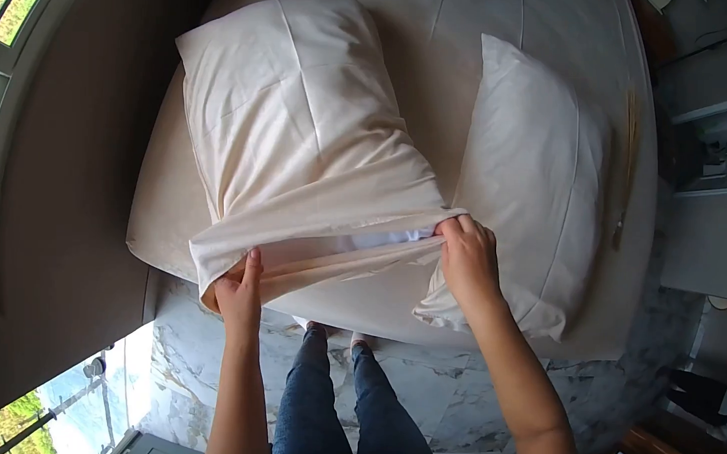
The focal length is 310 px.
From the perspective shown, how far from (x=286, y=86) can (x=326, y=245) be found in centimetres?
23.7

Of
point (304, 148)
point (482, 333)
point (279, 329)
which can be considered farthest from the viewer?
point (279, 329)

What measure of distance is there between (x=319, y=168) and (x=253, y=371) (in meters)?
0.28

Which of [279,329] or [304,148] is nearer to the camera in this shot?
[304,148]

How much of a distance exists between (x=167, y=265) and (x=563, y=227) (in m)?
0.83

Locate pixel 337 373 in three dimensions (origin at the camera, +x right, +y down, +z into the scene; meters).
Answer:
(-0.101, 0.584, 1.119)

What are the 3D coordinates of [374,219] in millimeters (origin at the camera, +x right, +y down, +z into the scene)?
(14, -9, 370)

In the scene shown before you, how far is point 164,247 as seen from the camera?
582 mm

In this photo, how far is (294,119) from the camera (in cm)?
40.1

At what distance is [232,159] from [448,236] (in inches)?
12.81

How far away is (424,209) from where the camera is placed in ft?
1.28

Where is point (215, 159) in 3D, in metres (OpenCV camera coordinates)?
(-0.230, -0.104, 0.432)

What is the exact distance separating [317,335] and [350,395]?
32.2 centimetres

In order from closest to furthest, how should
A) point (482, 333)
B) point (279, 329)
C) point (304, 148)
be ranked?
point (482, 333), point (304, 148), point (279, 329)

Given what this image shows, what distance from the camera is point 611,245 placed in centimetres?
65.6

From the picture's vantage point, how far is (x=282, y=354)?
109.7 centimetres

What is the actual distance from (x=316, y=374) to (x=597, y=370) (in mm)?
1672

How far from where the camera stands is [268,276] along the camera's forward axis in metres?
0.43

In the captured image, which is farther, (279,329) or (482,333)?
(279,329)

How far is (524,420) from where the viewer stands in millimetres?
276

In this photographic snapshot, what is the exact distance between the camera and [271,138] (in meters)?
0.41

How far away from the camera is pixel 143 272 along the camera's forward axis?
89.3 centimetres
